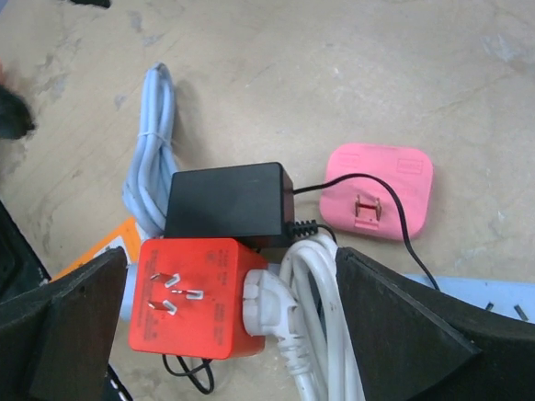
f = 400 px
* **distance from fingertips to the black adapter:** 7.9cm
